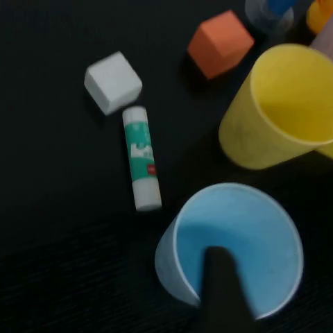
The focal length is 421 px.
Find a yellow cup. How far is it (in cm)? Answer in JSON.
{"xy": [284, 104], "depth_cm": 34.9}
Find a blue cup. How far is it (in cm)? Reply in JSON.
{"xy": [252, 239], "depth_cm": 29.3}
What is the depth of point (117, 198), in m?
0.338
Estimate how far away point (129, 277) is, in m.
0.315
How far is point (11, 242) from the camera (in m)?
0.310
